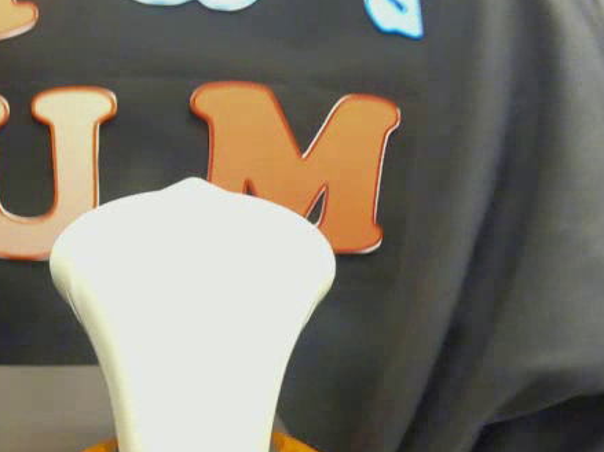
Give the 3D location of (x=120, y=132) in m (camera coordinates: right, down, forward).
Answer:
(-0.282, -0.178, 0.666)

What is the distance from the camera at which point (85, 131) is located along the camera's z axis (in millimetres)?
647

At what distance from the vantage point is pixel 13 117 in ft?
1.98

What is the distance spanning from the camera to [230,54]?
69.9cm

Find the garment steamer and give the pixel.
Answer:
[193, 356]

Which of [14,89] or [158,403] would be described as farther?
[14,89]

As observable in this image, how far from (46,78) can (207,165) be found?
317 millimetres

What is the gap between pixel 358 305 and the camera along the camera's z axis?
853 millimetres

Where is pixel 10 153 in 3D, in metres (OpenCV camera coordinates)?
(-0.464, -0.150, 0.616)

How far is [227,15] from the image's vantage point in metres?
0.69

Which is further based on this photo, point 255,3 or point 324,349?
point 324,349

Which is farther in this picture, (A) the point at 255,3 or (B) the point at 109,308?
(A) the point at 255,3

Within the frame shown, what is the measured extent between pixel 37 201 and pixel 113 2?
0.41m

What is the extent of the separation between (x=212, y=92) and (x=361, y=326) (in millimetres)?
564

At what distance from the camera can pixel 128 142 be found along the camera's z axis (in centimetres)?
67.3

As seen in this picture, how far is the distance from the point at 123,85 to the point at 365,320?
25.88 inches

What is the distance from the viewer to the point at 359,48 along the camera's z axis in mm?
776

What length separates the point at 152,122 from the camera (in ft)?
2.23
